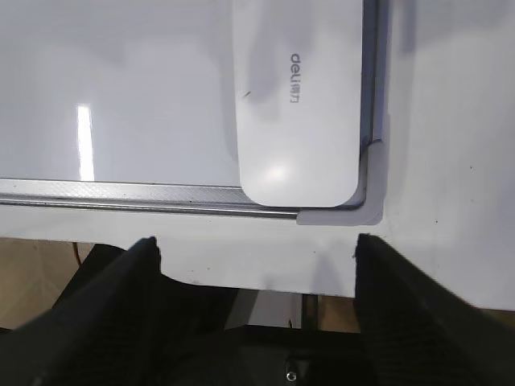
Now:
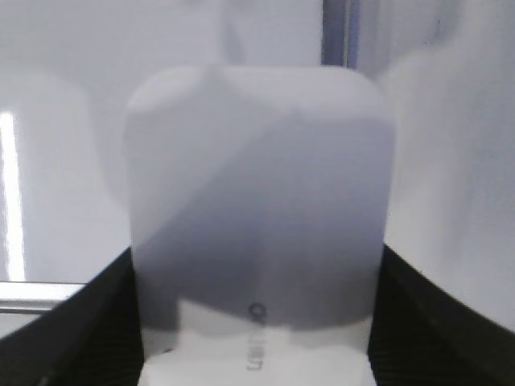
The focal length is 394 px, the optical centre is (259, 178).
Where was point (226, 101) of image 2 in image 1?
out of view
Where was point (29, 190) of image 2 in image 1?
[96, 95]
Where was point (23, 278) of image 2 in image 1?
[93, 179]
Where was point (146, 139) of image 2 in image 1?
out of view
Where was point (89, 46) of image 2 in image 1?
out of view
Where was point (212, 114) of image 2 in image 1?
out of view
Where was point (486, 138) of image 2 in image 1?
out of view
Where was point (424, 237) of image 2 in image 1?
[469, 134]
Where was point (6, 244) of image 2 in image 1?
[77, 145]
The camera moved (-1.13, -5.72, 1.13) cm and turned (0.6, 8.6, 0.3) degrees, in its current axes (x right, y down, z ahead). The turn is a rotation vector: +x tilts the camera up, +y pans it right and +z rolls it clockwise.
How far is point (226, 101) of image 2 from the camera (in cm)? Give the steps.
In image 1: out of view, so can't triangulate
Depth ≈ 8.8 cm
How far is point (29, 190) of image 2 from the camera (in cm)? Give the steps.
In image 1: (96, 95)
Lens distortion: small
With the camera's turn undone = (96, 95) rotated by (-0.6, -8.6, -0.3) degrees = (22, 94)
Disparity in y = 94 - 190 = -96 px
Pixels from centre = 94 - 178 = -84 px
Depth = (focal length × move down - pixels from centre × move ahead) / disparity = (394 × (-5.72) - (-84) × 1.13) / (-96) = (-2253.68 - (-94.92)) / (-96) = -2158.76 / (-96) = 22.5 cm
